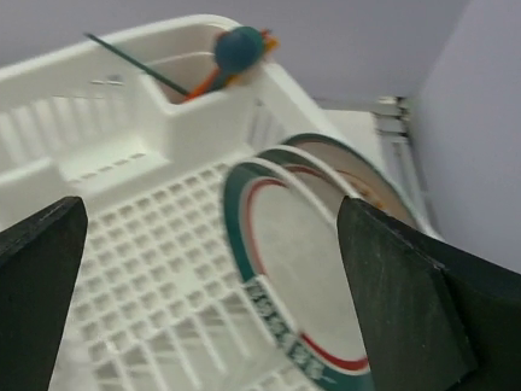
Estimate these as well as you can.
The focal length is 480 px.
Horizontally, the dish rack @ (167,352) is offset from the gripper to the left.
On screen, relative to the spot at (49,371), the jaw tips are higher.
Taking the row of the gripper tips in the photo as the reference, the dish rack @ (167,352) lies below it.
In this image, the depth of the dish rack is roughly 16 in.
